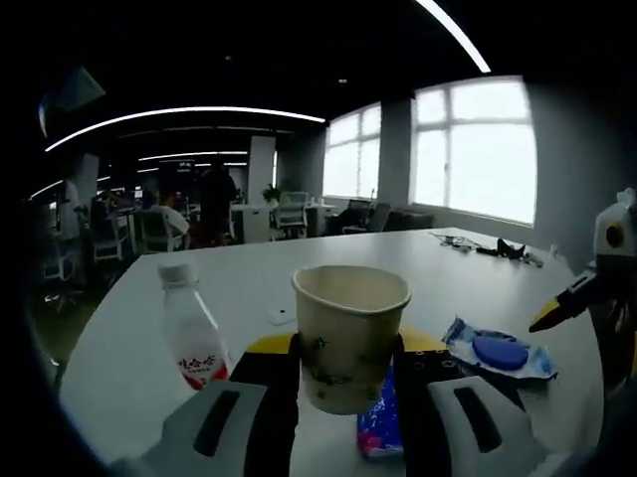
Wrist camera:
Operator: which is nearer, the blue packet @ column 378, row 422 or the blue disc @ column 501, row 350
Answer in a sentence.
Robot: Of the blue packet @ column 378, row 422 and the blue disc @ column 501, row 350, the camera is closer to the blue packet.
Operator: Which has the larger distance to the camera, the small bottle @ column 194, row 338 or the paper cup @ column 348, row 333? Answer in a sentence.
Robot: Measured from the camera, the farther of the small bottle @ column 194, row 338 and the paper cup @ column 348, row 333 is the small bottle.
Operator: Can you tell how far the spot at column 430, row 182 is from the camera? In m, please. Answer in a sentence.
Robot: The spot at column 430, row 182 lies at roughly 2.541 m from the camera.
